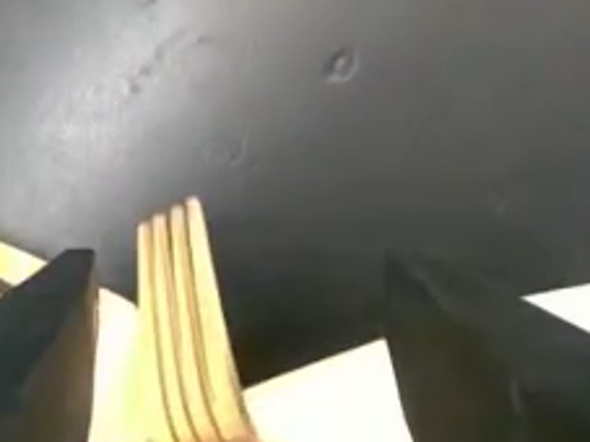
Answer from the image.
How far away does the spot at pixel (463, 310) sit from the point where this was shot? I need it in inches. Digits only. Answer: 3.5
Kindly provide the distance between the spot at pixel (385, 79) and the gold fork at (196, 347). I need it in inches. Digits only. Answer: 2.5
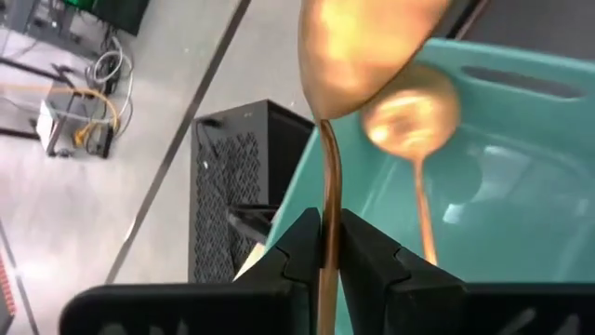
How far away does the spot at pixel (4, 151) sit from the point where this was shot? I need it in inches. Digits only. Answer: 135.3
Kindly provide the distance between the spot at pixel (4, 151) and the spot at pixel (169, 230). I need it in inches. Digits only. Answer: 124.0
